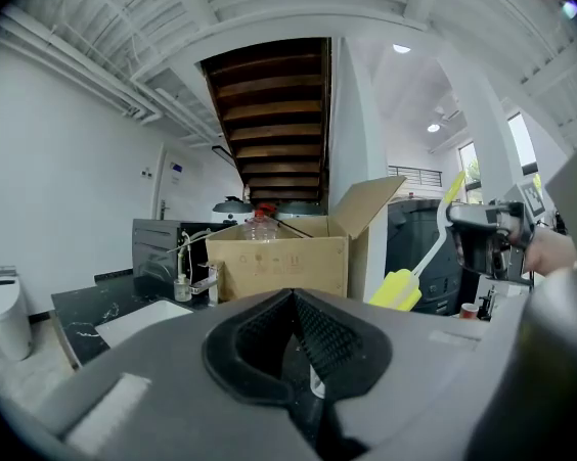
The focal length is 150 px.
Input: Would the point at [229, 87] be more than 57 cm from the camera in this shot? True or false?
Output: true
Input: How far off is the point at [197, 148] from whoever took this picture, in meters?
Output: 2.656 m
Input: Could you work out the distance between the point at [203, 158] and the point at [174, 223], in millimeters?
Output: 2870 mm
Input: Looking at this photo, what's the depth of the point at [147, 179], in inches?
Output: 69.6 in
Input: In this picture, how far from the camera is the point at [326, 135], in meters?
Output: 1.775 m
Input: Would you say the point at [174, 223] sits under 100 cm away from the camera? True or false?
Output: true
